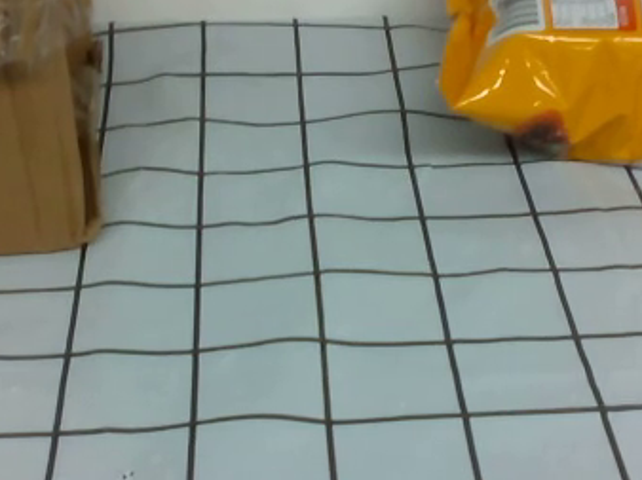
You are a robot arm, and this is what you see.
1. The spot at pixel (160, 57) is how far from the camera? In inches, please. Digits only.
24.1
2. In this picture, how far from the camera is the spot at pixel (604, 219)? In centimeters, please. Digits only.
51.6
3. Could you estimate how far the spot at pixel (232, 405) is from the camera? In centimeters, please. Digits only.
41.9
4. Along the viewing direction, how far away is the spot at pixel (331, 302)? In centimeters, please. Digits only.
46.7
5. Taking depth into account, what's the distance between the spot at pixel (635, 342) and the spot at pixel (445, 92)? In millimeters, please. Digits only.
142
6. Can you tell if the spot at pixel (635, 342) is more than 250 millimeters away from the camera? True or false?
true
